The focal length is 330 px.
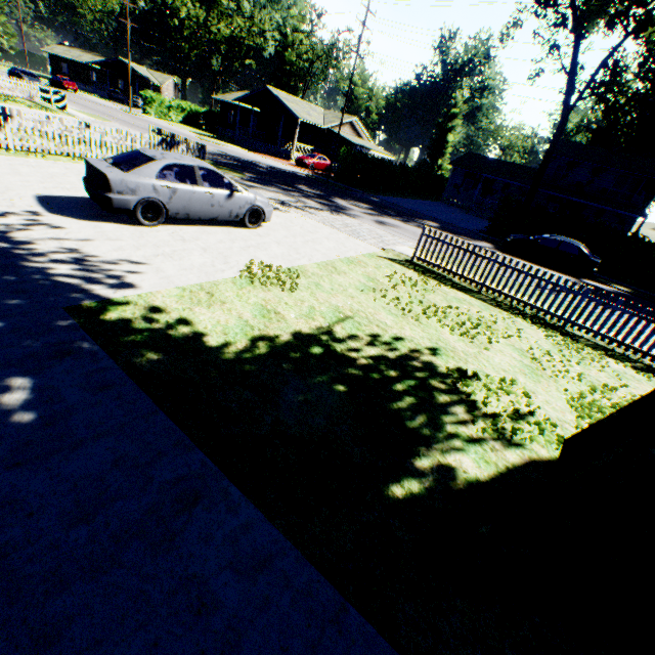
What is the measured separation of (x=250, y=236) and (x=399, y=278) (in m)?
4.58

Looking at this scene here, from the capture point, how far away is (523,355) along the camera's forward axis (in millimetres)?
7176

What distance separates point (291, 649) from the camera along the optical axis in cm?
215

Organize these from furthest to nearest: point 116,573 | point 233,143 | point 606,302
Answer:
1. point 233,143
2. point 606,302
3. point 116,573

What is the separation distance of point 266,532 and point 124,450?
1514 millimetres

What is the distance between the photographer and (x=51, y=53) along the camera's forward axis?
6069 cm

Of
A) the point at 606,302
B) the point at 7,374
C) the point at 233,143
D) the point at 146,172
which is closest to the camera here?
the point at 7,374

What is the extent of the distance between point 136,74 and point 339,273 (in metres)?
76.6

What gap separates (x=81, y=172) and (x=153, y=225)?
5.57 meters

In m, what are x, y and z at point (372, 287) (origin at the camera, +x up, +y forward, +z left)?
(1.05, 8.52, -1.16)

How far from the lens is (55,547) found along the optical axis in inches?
90.4

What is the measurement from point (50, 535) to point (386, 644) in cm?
250

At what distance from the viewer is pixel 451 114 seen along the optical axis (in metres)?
58.2

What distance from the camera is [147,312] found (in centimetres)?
502

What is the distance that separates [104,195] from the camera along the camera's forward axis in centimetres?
734

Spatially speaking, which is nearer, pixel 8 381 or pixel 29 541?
pixel 29 541

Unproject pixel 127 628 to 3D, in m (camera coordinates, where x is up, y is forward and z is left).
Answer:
(-1.88, 2.04, 1.25)

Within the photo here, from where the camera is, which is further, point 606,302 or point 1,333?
point 606,302

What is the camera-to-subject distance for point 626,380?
7441 mm

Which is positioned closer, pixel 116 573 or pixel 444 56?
pixel 116 573

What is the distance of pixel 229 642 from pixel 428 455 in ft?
8.63

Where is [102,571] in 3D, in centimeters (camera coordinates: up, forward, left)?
(-168, 225, 154)

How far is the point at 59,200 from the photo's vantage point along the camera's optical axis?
8.27m
